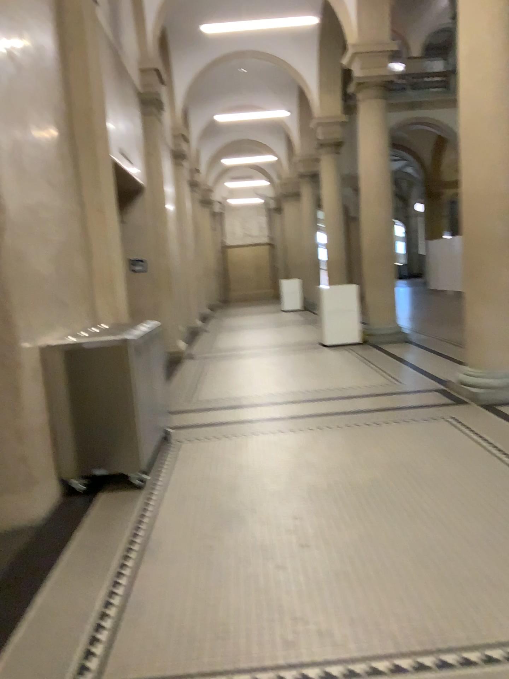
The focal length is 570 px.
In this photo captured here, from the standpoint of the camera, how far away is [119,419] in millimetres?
3645

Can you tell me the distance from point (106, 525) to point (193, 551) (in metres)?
0.68

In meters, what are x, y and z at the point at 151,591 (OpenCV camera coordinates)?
(-0.46, 1.13, 2.52)

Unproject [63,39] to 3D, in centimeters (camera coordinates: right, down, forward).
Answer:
(-155, -240, 457)

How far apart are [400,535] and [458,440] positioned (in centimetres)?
159

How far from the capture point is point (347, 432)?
4.65m

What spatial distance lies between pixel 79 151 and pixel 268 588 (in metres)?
3.86

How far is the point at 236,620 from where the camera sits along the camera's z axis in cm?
225

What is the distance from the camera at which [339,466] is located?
12.7ft

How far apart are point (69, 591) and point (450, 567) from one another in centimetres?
171

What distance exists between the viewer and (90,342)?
3.61 meters

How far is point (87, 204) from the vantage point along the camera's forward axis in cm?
489

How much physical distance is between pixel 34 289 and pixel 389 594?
2707 mm

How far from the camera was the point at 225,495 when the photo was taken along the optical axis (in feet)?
11.5

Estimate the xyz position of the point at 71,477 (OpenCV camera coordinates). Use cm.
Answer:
(-119, 90, 366)

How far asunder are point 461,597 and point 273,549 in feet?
2.97

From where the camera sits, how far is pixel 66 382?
11.9 ft

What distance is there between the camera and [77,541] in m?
3.07

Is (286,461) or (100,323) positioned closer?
(286,461)
